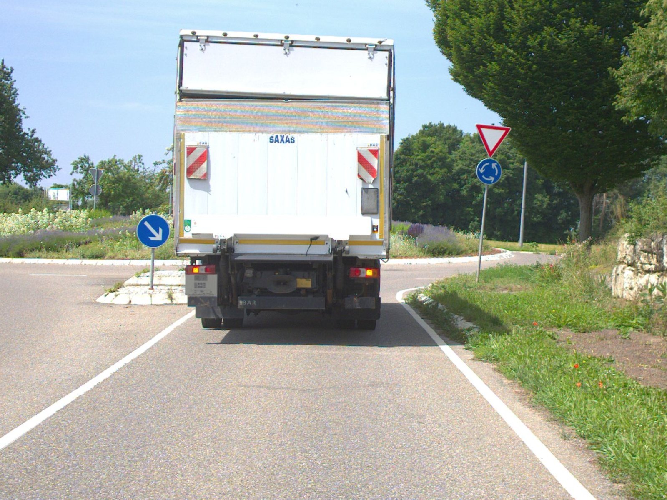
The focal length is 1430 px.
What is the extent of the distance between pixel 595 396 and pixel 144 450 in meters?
4.45

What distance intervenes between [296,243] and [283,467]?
8.10 meters

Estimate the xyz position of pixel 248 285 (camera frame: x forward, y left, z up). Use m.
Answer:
(18.45, 1.10, -0.45)

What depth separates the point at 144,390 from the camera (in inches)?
485

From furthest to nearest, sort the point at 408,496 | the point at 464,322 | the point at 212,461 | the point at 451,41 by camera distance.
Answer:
the point at 451,41
the point at 464,322
the point at 212,461
the point at 408,496

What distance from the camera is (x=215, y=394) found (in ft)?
39.6

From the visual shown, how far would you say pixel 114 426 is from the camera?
33.7ft

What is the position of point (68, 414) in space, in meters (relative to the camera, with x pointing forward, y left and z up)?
(10.73, 1.99, -1.23)

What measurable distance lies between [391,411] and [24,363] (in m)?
4.67

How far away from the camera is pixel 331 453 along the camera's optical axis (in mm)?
9132

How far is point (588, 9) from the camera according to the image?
31.7 m

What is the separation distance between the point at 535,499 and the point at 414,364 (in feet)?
23.6

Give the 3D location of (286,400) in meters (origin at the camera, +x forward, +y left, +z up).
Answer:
(11.76, 0.39, -1.23)

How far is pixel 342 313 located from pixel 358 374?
5168mm

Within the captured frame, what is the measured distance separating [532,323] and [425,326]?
1662 millimetres

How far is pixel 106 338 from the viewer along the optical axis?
58.2 ft

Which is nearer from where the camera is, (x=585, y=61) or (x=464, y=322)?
(x=464, y=322)

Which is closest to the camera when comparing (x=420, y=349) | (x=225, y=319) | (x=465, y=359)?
(x=465, y=359)

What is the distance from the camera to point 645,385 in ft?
42.1

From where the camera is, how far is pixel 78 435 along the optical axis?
963 cm

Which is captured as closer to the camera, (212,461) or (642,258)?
(212,461)

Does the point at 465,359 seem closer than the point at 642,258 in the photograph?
Yes

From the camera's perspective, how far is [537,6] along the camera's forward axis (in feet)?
105
